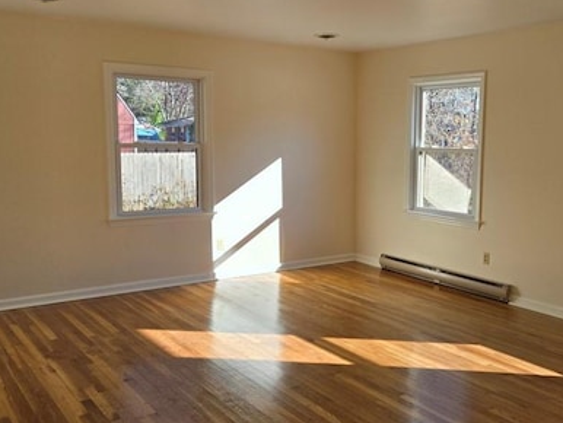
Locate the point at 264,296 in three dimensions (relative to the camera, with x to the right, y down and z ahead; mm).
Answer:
(-143, 776, 5470)

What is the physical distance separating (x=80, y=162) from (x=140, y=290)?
1.28 m

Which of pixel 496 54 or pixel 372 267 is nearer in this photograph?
pixel 496 54

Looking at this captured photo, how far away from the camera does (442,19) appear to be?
4682 millimetres

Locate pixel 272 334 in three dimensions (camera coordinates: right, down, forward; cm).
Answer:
(-6, 90, 440)

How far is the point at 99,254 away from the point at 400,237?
9.95 feet

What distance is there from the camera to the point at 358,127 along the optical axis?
6.87 m

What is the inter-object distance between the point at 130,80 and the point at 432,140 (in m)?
2.97

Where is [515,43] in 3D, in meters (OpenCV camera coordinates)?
(2.00, -1.44, 4.95)

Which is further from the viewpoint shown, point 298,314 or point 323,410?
point 298,314

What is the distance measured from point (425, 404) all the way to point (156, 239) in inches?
132

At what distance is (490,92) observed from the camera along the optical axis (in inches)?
205

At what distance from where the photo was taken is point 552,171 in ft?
15.6

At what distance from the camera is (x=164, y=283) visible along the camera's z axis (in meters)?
5.88

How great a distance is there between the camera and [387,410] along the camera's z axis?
10.2 ft

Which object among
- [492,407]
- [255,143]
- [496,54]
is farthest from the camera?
[255,143]

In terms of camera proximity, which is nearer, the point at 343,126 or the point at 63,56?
the point at 63,56

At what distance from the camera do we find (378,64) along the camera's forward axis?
21.3 feet

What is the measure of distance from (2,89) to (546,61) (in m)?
4.36

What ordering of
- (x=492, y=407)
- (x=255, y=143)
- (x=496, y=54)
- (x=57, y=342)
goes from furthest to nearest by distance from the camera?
1. (x=255, y=143)
2. (x=496, y=54)
3. (x=57, y=342)
4. (x=492, y=407)

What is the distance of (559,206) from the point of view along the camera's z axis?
4699mm

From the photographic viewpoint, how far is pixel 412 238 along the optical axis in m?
6.25

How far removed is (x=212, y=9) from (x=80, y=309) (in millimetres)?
2642
